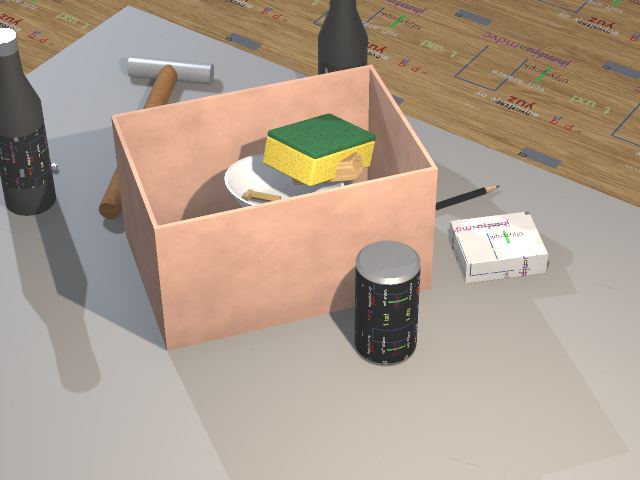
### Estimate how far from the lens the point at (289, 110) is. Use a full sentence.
As far as I can tell, the point at (289, 110) is 5.5 feet from the camera.

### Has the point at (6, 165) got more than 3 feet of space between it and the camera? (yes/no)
yes

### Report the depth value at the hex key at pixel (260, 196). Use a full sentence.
Looking through the camera, the hex key at pixel (260, 196) is about 5.3 feet away.

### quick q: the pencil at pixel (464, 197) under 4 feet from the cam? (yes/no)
no

